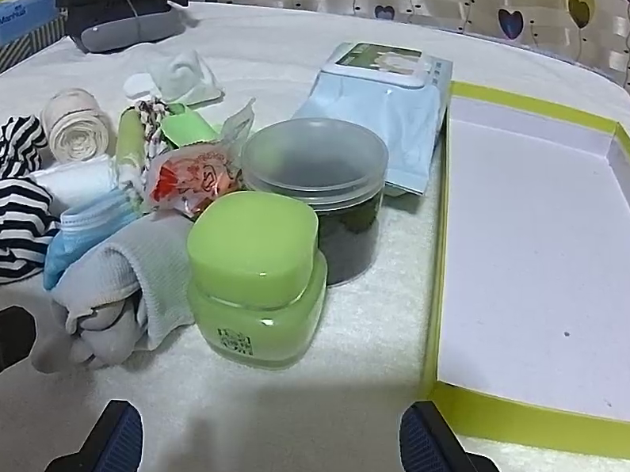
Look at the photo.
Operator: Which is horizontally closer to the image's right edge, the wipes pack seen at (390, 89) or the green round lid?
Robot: the wipes pack
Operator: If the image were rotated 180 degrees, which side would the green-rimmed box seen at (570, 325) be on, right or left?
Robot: left
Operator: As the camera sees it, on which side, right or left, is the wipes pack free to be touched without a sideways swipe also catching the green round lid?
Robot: right
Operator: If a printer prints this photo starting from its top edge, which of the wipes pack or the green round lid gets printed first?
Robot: the wipes pack
